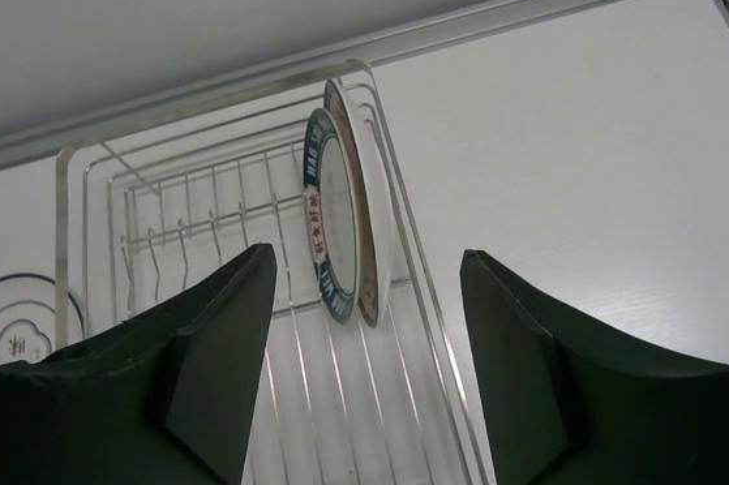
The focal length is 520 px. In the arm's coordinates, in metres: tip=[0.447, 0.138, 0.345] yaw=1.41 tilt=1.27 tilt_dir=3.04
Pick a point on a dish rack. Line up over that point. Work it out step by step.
Dish rack: pixel (361, 411)
Spot straight below the gripper: (437, 362)
Offset right in the image ≈ -0.071 m
Offset up in the image ≈ -0.040 m
Image right, in the arm's axes = (cos(yaw), sin(yaw)) = (cos(1.41), sin(1.41)) = (0.160, 0.987)
Image up, in the arm's axes = (-sin(yaw), cos(yaw)) = (-0.987, 0.160)
Move = offset right * image right + offset up * image up = -0.071 * (0.160, 0.987) + (-0.040) * (-0.987, 0.160) = (0.028, -0.076) m
New position = tip + move = (0.447, 0.138) + (0.028, -0.076) = (0.475, 0.062) m
Length of the move = sqrt(0.028^2 + (-0.076)^2) = 0.081 m
Lined up to begin with (within 0.02 m)? 0.081 >= 0.02, so no
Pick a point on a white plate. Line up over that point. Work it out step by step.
White plate: pixel (377, 228)
Spot straight below the gripper: (437, 362)
Offset right in the image ≈ -0.023 m
Offset up in the image ≈ 0.067 m
Image right, in the arm's axes = (cos(yaw), sin(yaw)) = (cos(1.41), sin(1.41)) = (0.160, 0.987)
Image up, in the arm's axes = (-sin(yaw), cos(yaw)) = (-0.987, 0.160)
Move = offset right * image right + offset up * image up = -0.023 * (0.160, 0.987) + 0.067 * (-0.987, 0.160) = (-0.070, -0.012) m
New position = tip + move = (0.447, 0.138) + (-0.070, -0.012) = (0.377, 0.126) m
Length of the move = sqrt((-0.070)^2 + (-0.012)^2) = 0.071 m
Lined up to begin with (within 0.02 m)? 0.071 >= 0.02, so no
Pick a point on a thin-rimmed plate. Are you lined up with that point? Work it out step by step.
Thin-rimmed plate: pixel (330, 202)
Spot straight below the gripper: (437, 362)
Offset right in the image ≈ -0.087 m
Offset up in the image ≈ 0.139 m
Image right, in the arm's axes = (cos(yaw), sin(yaw)) = (cos(1.41), sin(1.41)) = (0.160, 0.987)
Image up, in the arm's axes = (-sin(yaw), cos(yaw)) = (-0.987, 0.160)
Move = offset right * image right + offset up * image up = -0.087 * (0.160, 0.987) + 0.139 * (-0.987, 0.160) = (-0.151, -0.064) m
New position = tip + move = (0.447, 0.138) + (-0.151, -0.064) = (0.296, 0.074) m
Length of the move = sqrt((-0.151)^2 + (-0.064)^2) = 0.164 m
Lined up (within 0.02 m)? 0.164 >= 0.02, so no
